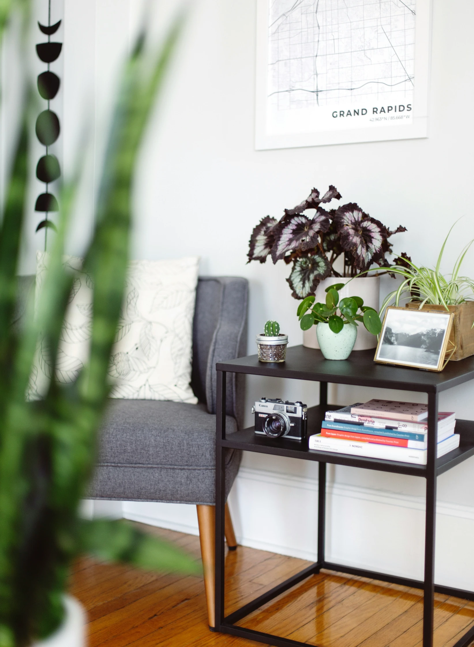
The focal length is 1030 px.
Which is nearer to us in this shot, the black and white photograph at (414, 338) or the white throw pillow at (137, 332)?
Comparing the black and white photograph at (414, 338) with the white throw pillow at (137, 332), the nearer to the camera is the black and white photograph.

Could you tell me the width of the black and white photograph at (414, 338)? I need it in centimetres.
The estimated width of the black and white photograph at (414, 338) is 15.0 centimetres.

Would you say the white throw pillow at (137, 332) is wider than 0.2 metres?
Yep

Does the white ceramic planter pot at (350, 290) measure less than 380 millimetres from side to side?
Yep

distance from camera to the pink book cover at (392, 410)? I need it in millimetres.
The z-distance from the camera to the pink book cover at (392, 410) is 2120 millimetres.

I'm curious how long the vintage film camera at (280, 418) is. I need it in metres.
In the real world, the longest dimension of the vintage film camera at (280, 418) is about 0.120 metres.

